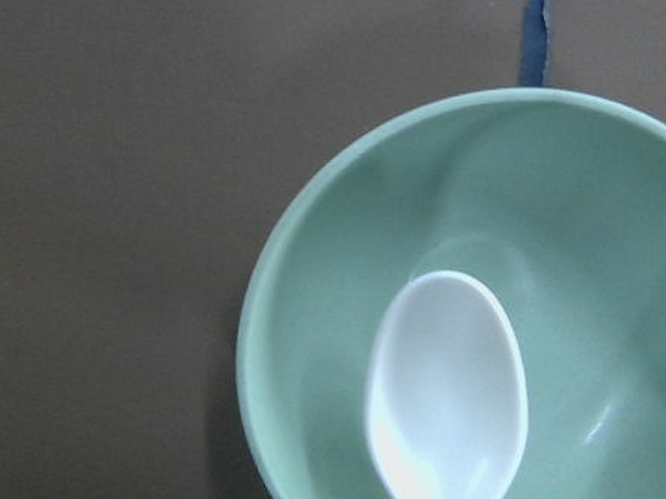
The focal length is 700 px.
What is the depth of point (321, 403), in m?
0.199
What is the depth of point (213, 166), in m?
0.222
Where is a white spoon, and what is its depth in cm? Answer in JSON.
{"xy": [446, 415], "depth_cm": 15.5}
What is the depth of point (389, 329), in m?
0.161
